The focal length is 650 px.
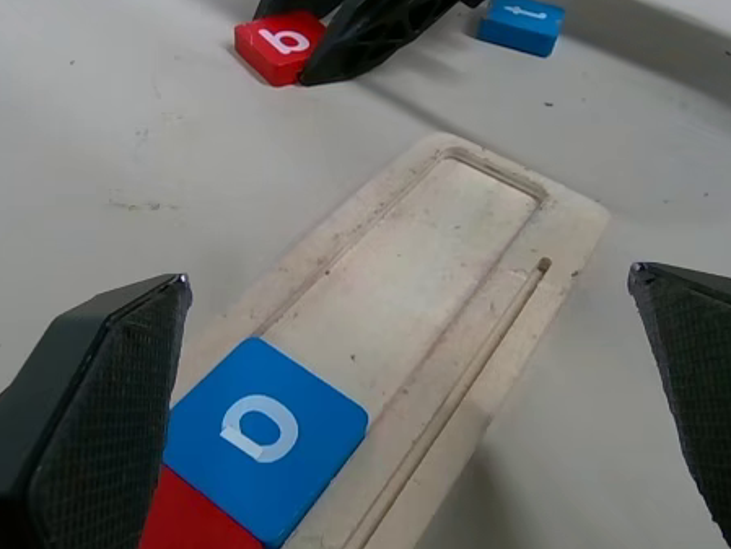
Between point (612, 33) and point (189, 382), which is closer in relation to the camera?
point (189, 382)

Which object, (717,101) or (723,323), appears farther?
(717,101)

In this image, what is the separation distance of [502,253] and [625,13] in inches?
7.36

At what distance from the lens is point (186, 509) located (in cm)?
10.8

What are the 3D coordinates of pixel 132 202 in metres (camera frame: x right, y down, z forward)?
(-0.062, -0.019, 0.170)

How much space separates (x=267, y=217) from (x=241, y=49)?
0.084 metres

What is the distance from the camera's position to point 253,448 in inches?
4.60

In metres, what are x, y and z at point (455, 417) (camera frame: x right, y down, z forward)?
(0.018, 0.029, 0.134)

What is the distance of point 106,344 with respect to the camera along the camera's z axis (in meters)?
0.074

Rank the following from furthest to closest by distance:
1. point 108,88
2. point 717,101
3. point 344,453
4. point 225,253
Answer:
1. point 717,101
2. point 108,88
3. point 225,253
4. point 344,453

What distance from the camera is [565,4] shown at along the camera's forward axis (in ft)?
0.959

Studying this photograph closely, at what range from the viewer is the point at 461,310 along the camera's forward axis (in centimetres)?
15.4

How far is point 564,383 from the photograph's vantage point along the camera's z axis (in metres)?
0.147

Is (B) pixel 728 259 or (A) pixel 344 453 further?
(B) pixel 728 259

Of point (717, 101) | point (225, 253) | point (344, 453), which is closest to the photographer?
point (344, 453)

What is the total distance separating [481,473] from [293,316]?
0.175 feet

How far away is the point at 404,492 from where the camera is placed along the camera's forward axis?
122mm

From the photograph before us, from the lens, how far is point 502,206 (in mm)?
185

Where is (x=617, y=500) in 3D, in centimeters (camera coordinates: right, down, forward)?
(5.0, 4.5, 12.9)

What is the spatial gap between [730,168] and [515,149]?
75 millimetres

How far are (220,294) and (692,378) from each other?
0.102 meters

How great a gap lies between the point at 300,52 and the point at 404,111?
4.1 cm

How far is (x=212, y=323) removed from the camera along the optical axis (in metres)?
0.146
